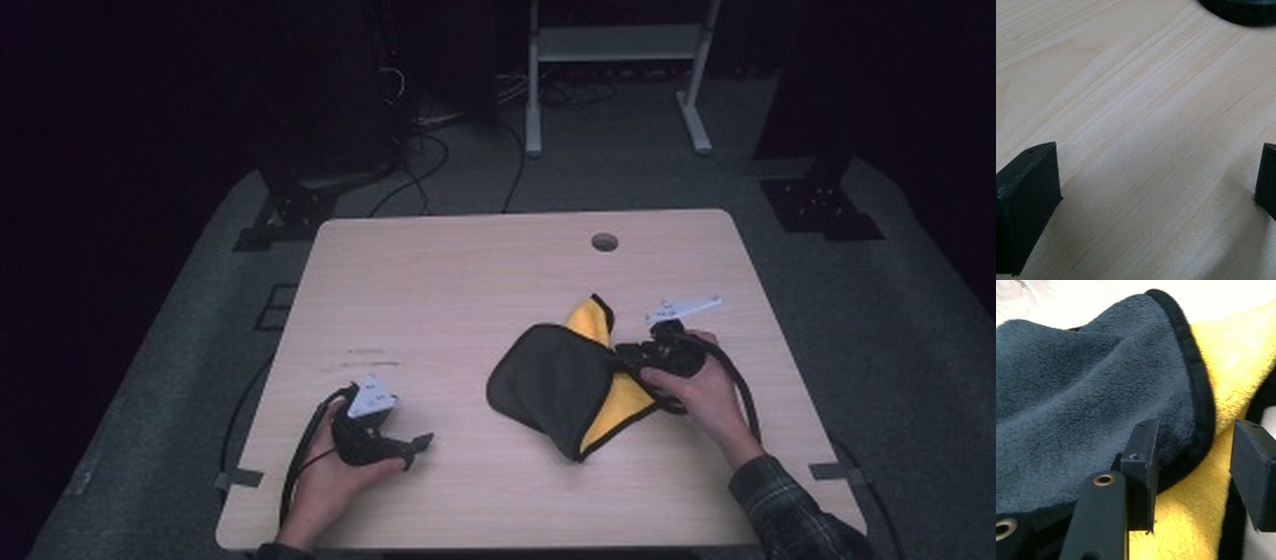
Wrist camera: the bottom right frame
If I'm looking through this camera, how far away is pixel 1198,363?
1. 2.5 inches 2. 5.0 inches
2. 5.0 inches
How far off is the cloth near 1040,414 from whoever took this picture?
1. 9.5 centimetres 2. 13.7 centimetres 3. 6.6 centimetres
2. 13.7 centimetres
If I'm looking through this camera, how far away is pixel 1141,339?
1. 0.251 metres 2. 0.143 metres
2. 0.143 metres
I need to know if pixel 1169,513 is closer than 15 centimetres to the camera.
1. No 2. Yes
2. Yes
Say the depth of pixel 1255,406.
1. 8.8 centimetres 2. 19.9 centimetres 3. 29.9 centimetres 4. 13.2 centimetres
4. 13.2 centimetres
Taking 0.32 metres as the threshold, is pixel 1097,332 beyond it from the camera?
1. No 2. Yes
1. No
